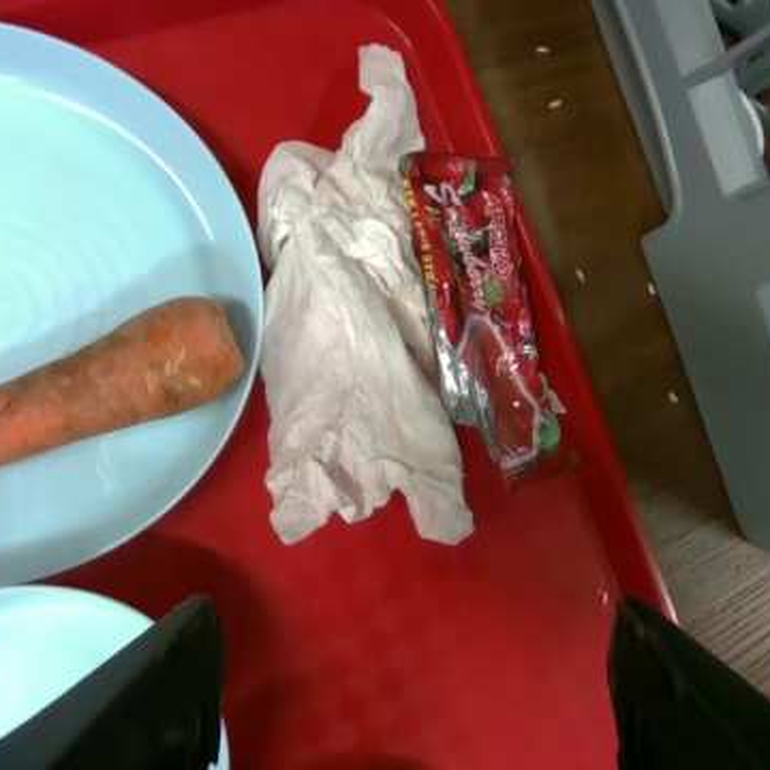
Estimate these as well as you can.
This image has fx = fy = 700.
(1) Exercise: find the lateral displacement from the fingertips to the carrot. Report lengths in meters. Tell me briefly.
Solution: Should be 0.082 m to the left.
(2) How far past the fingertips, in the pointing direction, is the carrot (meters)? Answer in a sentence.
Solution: That'd be 0.129 m.
